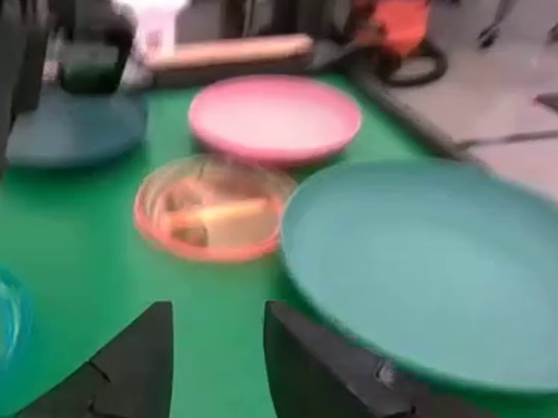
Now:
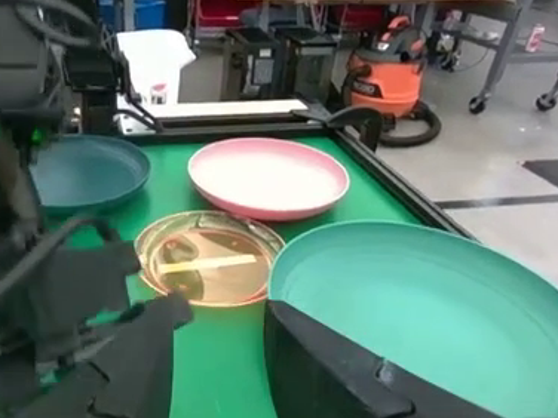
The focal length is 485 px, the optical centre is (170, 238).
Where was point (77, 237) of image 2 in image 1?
[76, 192]
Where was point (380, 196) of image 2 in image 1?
[393, 132]
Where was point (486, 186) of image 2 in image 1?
[497, 122]
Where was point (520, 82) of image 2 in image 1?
[531, 11]
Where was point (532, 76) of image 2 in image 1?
[544, 4]
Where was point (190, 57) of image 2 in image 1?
[186, 0]
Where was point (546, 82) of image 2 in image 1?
out of view
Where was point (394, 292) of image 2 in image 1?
[411, 233]
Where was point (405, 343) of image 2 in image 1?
[425, 285]
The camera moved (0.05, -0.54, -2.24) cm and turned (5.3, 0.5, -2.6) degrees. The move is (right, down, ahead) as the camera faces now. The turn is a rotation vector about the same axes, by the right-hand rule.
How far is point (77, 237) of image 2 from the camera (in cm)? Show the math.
Match in image 1: (76, 192)
Lens distortion: small
Corrected for the turn = (76, 192) rotated by (-5.3, -0.5, 2.6) degrees = (73, 233)
Shift in x = 73 − 77 = -4 px, too small to triangulate
Depth by eye ≈ 51.9 cm
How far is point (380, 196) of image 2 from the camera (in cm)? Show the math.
Match in image 1: (393, 132)
Lens distortion: small
Corrected for the turn = (393, 132) rotated by (-5.3, -0.5, 2.6) degrees = (388, 188)
Shift in x = 388 − 380 = 8 px, too small to triangulate
Depth by eye ≈ 60.1 cm
